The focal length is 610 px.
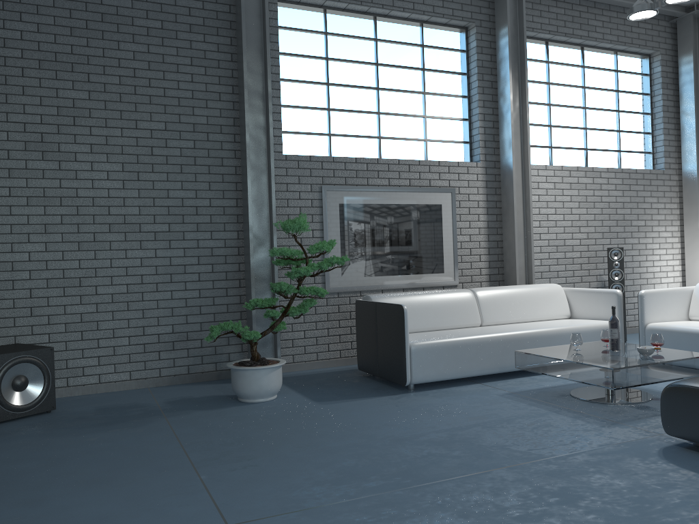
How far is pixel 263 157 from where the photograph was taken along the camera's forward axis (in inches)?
207

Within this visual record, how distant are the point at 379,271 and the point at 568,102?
10.9 feet

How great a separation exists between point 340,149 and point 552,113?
279 cm

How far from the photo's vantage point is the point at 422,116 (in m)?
6.38

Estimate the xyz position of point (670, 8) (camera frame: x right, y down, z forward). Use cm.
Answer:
(391, -309, 737)

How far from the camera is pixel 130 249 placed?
16.5 ft

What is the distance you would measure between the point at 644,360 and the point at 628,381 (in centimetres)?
28

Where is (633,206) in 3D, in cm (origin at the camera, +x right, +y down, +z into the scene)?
(346, -68, 736)

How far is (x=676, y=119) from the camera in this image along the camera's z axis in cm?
769

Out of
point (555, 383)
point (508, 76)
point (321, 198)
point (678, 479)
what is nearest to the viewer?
point (678, 479)

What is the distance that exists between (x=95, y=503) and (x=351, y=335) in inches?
135

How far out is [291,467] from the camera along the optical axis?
2.96 metres

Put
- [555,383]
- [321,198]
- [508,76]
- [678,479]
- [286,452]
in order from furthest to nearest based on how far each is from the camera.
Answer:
[508,76], [321,198], [555,383], [286,452], [678,479]

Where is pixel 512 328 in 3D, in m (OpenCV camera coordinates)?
(1.37, 0.56, 5.09)

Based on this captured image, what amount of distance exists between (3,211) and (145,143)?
1205 mm

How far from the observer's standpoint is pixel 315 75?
5915 millimetres

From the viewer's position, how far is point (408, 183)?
6100 mm

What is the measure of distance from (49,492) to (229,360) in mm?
2629

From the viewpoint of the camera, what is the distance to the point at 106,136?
4957 millimetres

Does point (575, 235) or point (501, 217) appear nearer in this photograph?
point (501, 217)

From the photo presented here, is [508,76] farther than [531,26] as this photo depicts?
No

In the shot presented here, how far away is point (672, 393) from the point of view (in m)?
3.04

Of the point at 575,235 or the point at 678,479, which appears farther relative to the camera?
the point at 575,235
